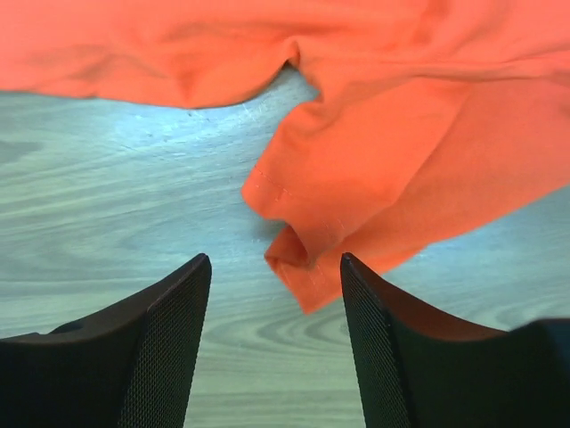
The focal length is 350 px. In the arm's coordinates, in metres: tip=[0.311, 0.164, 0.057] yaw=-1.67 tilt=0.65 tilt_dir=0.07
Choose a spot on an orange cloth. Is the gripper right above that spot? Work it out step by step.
Orange cloth: pixel (434, 131)
Where the gripper would land: (285, 235)
Offset right in the image ≈ 0.072 m
Offset up in the image ≈ 0.053 m
Image right, in the arm's axes = (cos(yaw), sin(yaw)) = (cos(-1.67), sin(-1.67)) = (-0.099, -0.995)
Image up, in the arm's axes = (-sin(yaw), cos(yaw)) = (0.995, -0.099)
Move = offset right × image right + offset up × image up = 0.072 × (-0.099, -0.995) + 0.053 × (0.995, -0.099) = (0.046, -0.077) m
New position = tip + move = (0.311, 0.164) + (0.046, -0.077) = (0.357, 0.087) m
Length of the move = √(0.046² + (-0.077)²) = 0.090 m
Lined up (within 0.02 m)? 0.090 ≥ 0.02, so no
